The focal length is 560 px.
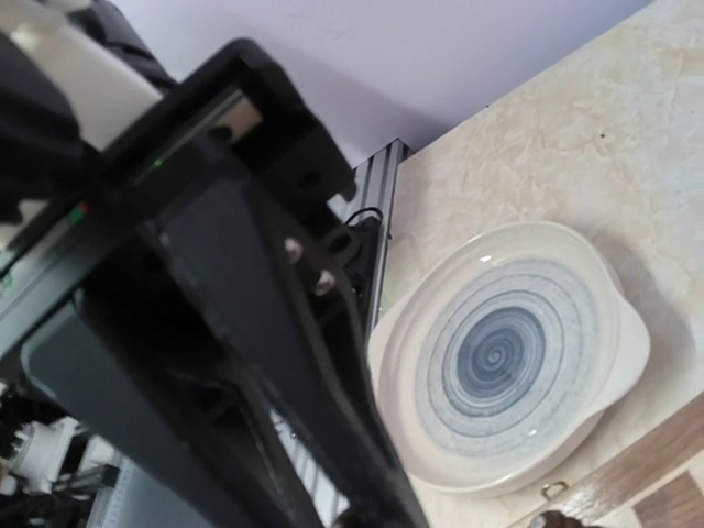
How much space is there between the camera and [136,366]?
99 millimetres

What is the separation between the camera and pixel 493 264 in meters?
0.395

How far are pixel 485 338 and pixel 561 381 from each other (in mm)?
72

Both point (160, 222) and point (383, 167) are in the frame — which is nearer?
point (160, 222)

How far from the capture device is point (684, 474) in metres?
0.209

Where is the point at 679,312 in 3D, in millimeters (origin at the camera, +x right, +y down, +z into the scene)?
(178, 26, 274)

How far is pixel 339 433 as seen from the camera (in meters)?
0.094

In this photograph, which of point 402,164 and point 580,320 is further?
point 402,164

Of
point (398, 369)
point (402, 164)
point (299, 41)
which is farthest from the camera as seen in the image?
point (402, 164)

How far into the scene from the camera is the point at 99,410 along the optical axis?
0.319ft

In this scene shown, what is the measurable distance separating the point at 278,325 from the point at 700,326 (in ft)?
0.840

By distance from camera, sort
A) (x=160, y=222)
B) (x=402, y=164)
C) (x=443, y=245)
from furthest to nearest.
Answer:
(x=402, y=164) → (x=443, y=245) → (x=160, y=222)

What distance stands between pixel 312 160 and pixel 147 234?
46 mm

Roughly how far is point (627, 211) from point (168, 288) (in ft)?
1.017

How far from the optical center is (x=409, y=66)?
548 millimetres

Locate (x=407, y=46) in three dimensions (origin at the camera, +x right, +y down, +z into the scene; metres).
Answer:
(0.060, -0.214, 0.530)

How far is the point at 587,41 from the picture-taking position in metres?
0.482

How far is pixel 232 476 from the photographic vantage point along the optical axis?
0.098 meters

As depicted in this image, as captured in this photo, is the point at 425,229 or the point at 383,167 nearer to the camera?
the point at 425,229

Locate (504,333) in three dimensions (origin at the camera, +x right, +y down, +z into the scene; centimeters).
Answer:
(10.2, 4.5, 35.4)

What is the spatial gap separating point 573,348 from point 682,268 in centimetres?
7.6

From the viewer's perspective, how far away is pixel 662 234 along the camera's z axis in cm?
30.6

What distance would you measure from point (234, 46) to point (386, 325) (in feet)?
1.082
